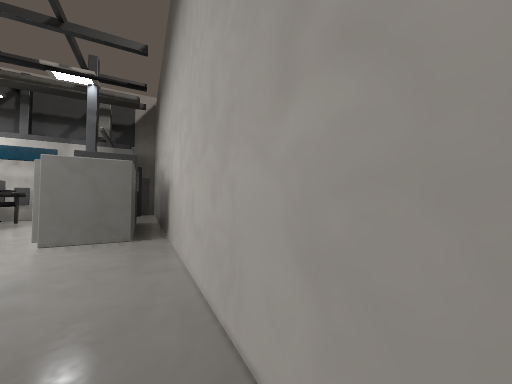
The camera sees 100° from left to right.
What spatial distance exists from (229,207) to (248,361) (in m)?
0.724

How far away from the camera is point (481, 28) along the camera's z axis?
31.5 cm

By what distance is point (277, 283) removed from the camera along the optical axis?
2.540 feet

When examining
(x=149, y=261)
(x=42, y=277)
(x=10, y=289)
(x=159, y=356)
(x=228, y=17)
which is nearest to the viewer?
(x=159, y=356)

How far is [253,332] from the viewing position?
93.1 cm

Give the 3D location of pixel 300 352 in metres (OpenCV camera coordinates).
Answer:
(0.134, 0.485, 0.656)

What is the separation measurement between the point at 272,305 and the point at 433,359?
51.9cm

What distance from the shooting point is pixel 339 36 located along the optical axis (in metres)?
0.547

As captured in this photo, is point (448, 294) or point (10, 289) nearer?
point (448, 294)

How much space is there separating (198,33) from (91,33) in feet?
14.655

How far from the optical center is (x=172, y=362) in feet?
3.276

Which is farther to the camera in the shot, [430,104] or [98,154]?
[98,154]

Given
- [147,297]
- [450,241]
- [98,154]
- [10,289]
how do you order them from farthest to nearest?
[98,154]
[10,289]
[147,297]
[450,241]

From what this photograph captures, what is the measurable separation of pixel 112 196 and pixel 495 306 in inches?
168.98

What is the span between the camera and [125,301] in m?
1.582

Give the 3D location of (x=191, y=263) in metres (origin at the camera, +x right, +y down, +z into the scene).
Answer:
(-0.630, 0.699, 2.122)

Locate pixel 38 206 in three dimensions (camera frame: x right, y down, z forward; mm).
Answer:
(-3237, 216, 3231)

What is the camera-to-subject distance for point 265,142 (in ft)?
2.859

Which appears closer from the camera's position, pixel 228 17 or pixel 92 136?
pixel 228 17

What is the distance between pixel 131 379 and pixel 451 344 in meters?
1.136

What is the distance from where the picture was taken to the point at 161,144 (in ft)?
20.334

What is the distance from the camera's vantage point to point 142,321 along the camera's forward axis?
1328 mm

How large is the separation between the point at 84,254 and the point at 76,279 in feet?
3.524
